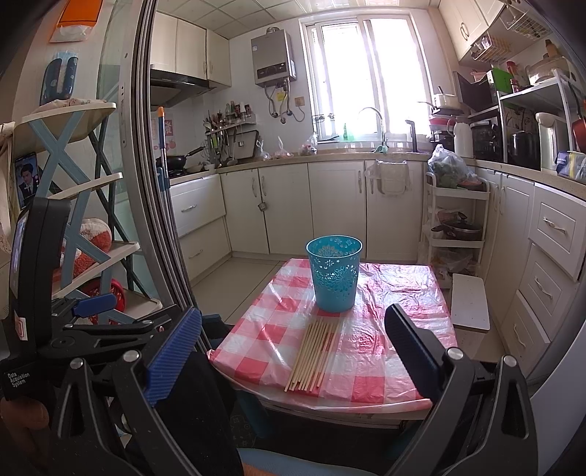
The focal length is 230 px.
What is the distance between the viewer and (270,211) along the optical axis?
5.308 ft

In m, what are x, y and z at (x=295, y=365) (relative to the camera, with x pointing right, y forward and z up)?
(0.005, 0.378, -0.225)

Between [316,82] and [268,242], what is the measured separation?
1.50m

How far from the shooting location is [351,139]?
1.74 metres

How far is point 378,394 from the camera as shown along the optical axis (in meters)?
0.29

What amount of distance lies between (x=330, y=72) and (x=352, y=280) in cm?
194.2

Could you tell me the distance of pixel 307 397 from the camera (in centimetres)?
31.5

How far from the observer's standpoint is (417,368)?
7.5cm

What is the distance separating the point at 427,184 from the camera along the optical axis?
42.44 inches

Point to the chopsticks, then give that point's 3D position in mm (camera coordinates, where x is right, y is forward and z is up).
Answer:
[312, 353], at (39, 407, -213)

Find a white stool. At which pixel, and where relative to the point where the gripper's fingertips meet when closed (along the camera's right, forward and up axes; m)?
(468, 301), offset (0.679, 0.524, -0.183)

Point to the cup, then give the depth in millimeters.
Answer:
(334, 272), 471 millimeters

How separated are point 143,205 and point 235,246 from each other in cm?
138.6

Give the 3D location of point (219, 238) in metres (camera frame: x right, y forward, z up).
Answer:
(-0.588, 1.741, 0.054)

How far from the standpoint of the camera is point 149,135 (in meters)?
0.46

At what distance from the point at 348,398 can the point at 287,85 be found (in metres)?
2.10

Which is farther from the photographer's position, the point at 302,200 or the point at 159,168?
the point at 302,200

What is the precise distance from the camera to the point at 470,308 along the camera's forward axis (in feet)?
2.03

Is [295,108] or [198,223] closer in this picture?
[198,223]

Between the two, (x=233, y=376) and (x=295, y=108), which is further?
(x=295, y=108)
